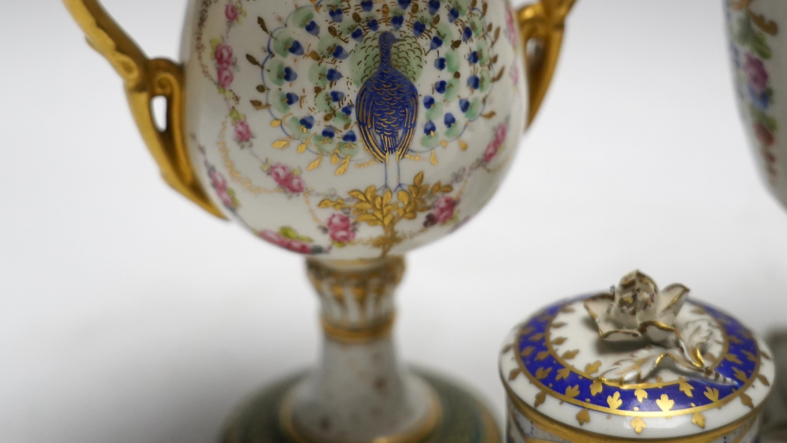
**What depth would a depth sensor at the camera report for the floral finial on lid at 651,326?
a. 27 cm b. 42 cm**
b. 42 cm

